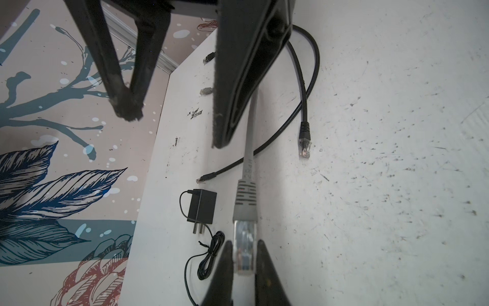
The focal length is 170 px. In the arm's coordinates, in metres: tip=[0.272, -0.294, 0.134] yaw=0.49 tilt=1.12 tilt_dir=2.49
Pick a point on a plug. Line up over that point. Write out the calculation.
Plug: at (245, 236)
Going straight down, the gripper lands at: (320, 247)
Gap right in the picture ≈ 0.010 m, after correcting for the viewing angle (in raw pixels, the point is left of the landing spot)
Gap up in the picture ≈ 0.005 m
Picture right, in the arm's axes = (cos(yaw), sin(yaw)) = (cos(0.49), sin(0.49)) = (0.882, 0.471)
Picture up, in the arm's axes = (-sin(yaw), cos(yaw)) = (-0.471, 0.882)
Move = gap right · picture right + gap up · picture up = 0.010 · (0.882, 0.471) + 0.005 · (-0.471, 0.882) = (0.006, 0.009) m
New position = tip + move = (0.272, -0.294) + (0.006, 0.009) = (0.278, -0.285) m
Length of the move = √(0.006² + 0.009²) = 0.011 m
Lined up to begin with (within 0.02 m)? 0.011 < 0.02, so yes
